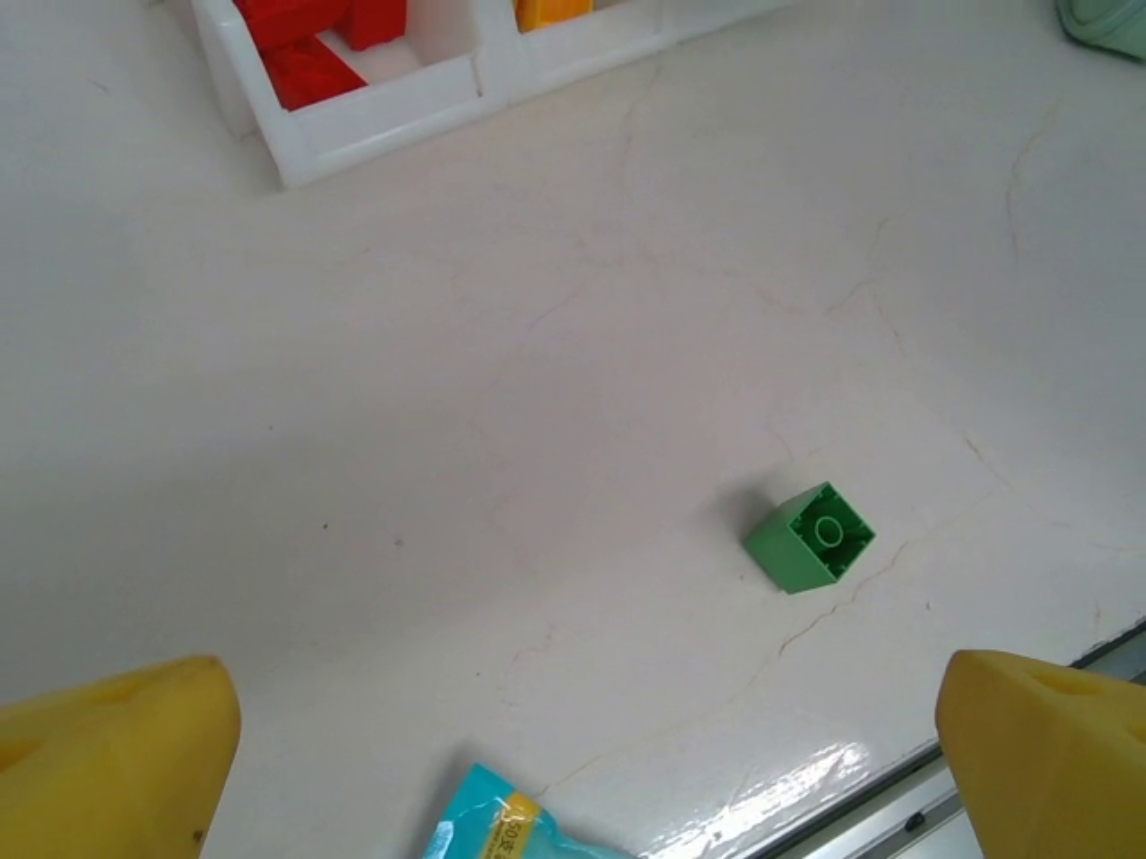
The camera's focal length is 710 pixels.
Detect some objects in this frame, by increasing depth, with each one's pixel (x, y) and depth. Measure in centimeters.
green toy block: [812, 539]; 29.5 cm
white plastic tray: [457, 61]; 32.0 cm
red toy block: [301, 74]; 32.7 cm

